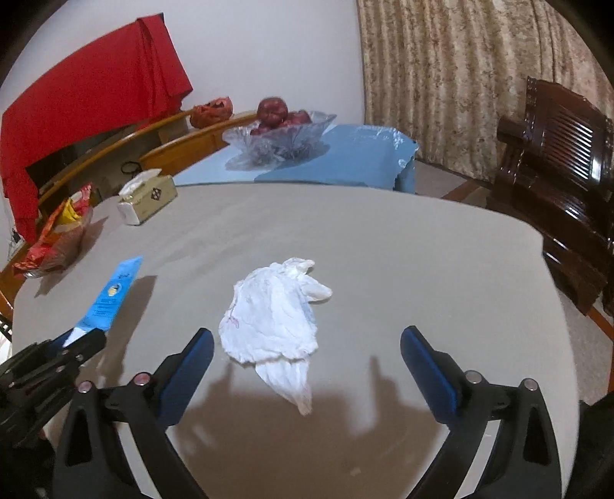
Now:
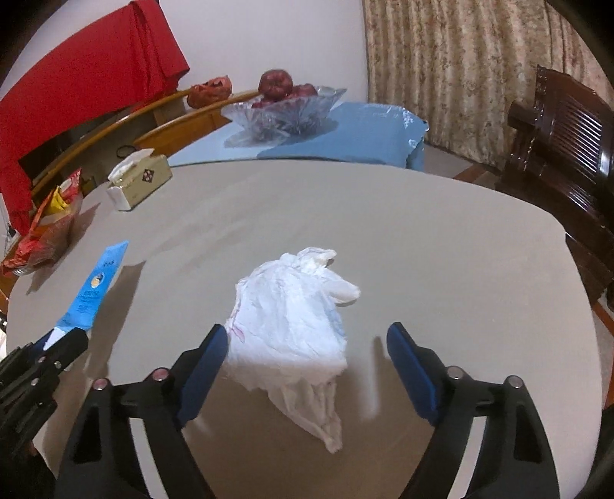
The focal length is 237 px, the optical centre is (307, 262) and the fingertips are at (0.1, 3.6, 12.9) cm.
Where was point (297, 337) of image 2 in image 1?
[278, 323]
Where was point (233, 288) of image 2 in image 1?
[232, 289]
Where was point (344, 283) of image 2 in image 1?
[318, 286]
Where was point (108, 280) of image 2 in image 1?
[125, 290]
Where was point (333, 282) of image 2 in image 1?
[311, 285]
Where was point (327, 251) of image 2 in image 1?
[307, 261]
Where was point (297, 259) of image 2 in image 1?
[282, 267]
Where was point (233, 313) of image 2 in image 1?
[231, 306]
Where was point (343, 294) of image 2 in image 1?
[318, 294]
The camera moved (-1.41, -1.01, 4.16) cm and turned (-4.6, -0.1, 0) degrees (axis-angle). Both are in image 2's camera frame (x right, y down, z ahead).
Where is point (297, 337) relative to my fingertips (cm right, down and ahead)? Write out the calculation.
Same point in image 1: (278, 323)
Lens distortion: small
With the camera's turn undone = (278, 323) rotated by (4.6, 0.1, 0) degrees = (279, 303)
Disparity in y = 303 - 337 = -34 px
Pixels from centre = 303 - 262 = 41 px
Depth = (focal length * move down - pixels from centre * move ahead) / disparity = (237 * (-1.01) - 41 * 4.16) / (-34) = (-239.37 - 170.56) / (-34) = -409.93 / (-34) = 12.1 cm
Right of the camera: about -0.5 cm
Down from the camera: about 4.0 cm
Offset = (right, down, depth) - fingertips = (-0.5, 4.0, 12.1) - (0.1, 3.6, 12.9) = (-0.6, 0.4, -0.8) cm
Would closing now pinch that exact spot? yes
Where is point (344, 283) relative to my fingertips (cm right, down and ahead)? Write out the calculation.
Same point in image 1: (318, 286)
Lens distortion: small
With the camera's turn undone = (318, 286) rotated by (4.6, 0.1, 0) degrees = (318, 267)
Disparity in x = 318 - 344 = -26 px
Pixels from centre = 318 - 307 = 11 px
Depth = (focal length * move right - pixels from centre * move ahead) / disparity = (237 * (-1.41) - 11 * 4.16) / (-26) = (-334.17 - 45.76) / (-26) = -379.93 / (-26) = 14.6 cm
Right of the camera = (x - centre x) * depth / focal length = (344 - 307) * 14.6 / 237 = 2.3 cm
Down from the camera = (y - centre y) * depth / focal length = (283 - 262) * 14.6 / 237 = 1.3 cm
Offset = (right, down, depth) - fingertips = (2.3, 1.3, 14.6) - (0.1, 3.6, 12.9) = (2.2, -2.3, 1.7) cm
Would closing now pinch that exact spot? no
